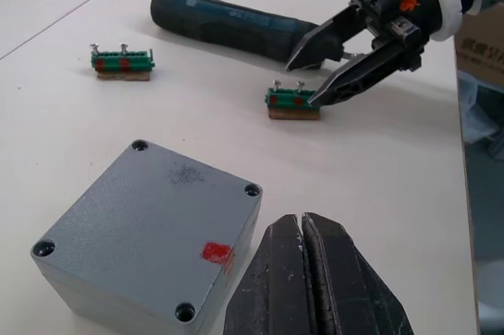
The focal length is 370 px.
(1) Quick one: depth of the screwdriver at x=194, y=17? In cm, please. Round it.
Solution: 33
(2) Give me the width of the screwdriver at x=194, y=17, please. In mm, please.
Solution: 37
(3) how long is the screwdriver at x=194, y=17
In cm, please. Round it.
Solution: 14
